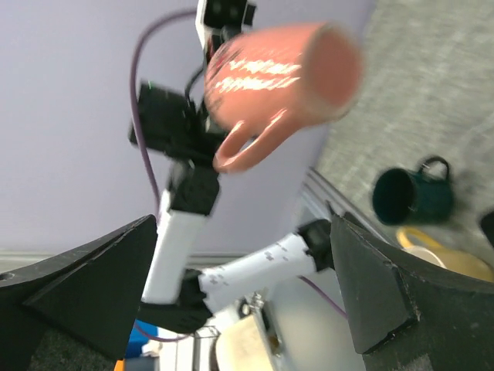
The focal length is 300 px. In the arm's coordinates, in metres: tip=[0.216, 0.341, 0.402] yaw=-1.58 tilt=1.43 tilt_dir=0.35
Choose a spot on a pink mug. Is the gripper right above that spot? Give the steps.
Pink mug: pixel (282, 69)
Spot straight below the gripper: right of the picture
Error right in the picture ≈ 0.030 m, ignoring height (the point only appears left of the landing spot because of the viewpoint)
Error up in the picture ≈ 0.068 m
Picture right, in the arm's axes = (cos(yaw), sin(yaw)) = (cos(-1.58), sin(-1.58)) = (-0.009, -1.000)
Picture up, in the arm's axes = (-sin(yaw), cos(yaw)) = (1.000, -0.009)
Move = error right × picture right + error up × picture up = 0.030 × (-0.009, -1.000) + 0.068 × (1.000, -0.009) = (0.068, -0.031) m
Target = tip + move = (0.216, 0.341) + (0.068, -0.031) = (0.284, 0.310) m
Length of the move = √(0.068² + (-0.031)²) = 0.075 m
Lined up (within 0.02 m)? 0.075 ≥ 0.02, so no
